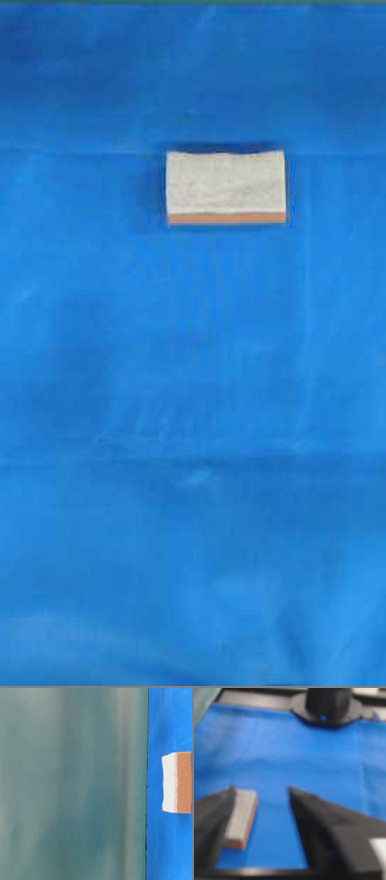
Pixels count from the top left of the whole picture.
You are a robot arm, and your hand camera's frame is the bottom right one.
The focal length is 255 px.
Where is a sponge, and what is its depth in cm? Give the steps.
Location: (241, 817)
Endpoints: (233, 849), (248, 790)
Size in pixels = sqrt((248 - 233)^2 + (849 - 790)^2) = 61 px
True size ≈ 11.3 cm
Depth = focal length * true size / size in pixels = 255 * 11.3 / 61 = 47.2 cm
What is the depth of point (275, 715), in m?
0.756
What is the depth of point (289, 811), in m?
0.488
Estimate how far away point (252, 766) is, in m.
0.591
